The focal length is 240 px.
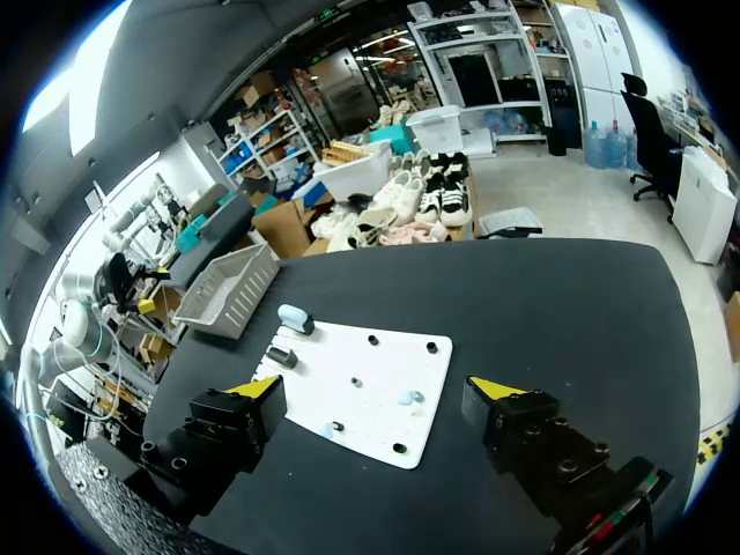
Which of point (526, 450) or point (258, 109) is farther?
point (258, 109)

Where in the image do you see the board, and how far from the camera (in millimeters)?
(371, 387), 276 millimeters

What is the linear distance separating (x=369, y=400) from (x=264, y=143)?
13.565 ft

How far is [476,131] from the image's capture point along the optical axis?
1.337 metres

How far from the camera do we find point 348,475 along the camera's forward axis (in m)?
0.216

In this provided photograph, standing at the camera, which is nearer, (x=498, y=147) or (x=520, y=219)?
(x=520, y=219)

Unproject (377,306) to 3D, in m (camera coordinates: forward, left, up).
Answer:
(0.370, -0.004, -0.025)

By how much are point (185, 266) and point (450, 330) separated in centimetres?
181.6

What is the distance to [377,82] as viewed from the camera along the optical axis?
2789 mm

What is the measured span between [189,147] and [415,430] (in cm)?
579.8

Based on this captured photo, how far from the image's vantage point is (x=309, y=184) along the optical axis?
7.486ft

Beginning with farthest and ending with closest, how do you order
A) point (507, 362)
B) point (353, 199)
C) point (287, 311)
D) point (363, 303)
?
point (353, 199), point (363, 303), point (287, 311), point (507, 362)

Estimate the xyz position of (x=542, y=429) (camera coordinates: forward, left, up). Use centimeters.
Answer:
(5.5, -5.4, -4.5)

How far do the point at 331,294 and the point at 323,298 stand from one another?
0.017m

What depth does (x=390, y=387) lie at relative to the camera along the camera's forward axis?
0.877 ft

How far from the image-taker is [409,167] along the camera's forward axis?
3.796 ft

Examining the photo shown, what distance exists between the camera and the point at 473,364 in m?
0.252

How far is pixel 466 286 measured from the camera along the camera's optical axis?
0.329 metres
